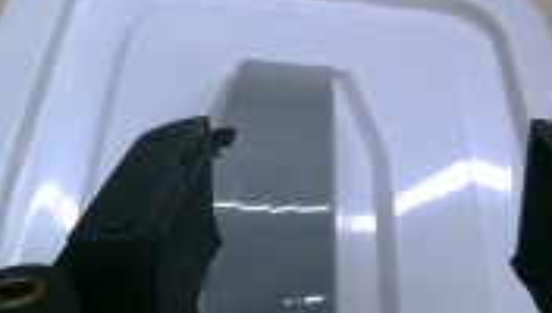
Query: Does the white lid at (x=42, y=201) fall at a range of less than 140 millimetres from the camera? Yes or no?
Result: No.
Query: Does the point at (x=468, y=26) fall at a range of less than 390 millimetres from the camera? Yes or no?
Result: Yes.
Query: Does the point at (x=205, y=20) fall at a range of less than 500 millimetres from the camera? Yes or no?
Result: Yes.
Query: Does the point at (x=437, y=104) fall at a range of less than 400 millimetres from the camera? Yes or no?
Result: Yes.
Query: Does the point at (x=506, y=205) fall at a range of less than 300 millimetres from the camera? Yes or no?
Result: Yes.
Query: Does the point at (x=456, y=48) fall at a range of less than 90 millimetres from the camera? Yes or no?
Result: No.
